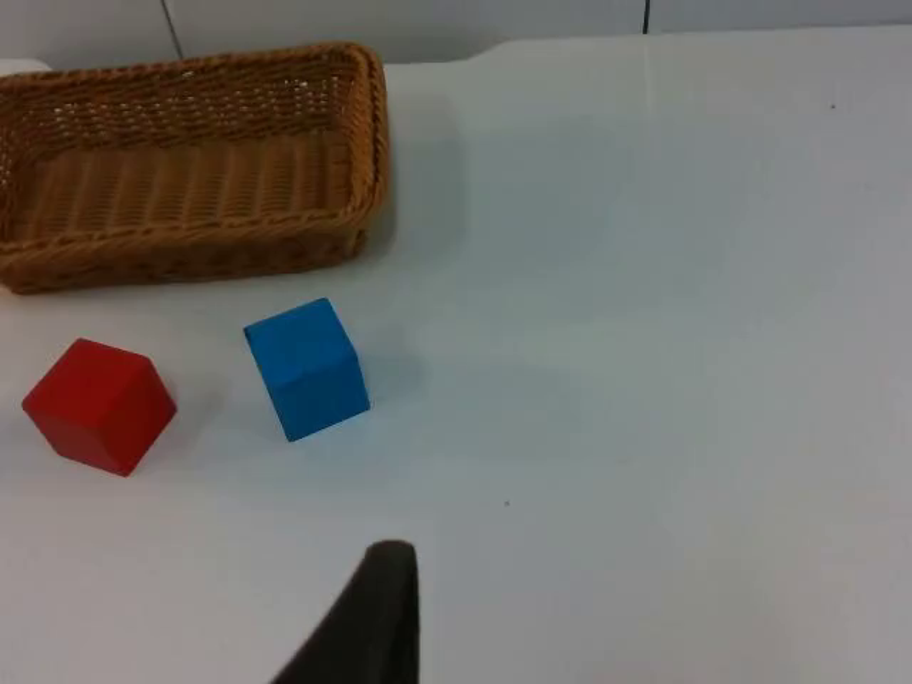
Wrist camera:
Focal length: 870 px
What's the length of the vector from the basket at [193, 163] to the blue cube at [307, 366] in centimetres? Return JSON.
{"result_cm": 26.0}
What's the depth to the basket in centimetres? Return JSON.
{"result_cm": 63.7}
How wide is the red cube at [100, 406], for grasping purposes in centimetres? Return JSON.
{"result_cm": 6.6}
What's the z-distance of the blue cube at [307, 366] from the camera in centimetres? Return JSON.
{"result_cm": 45.6}
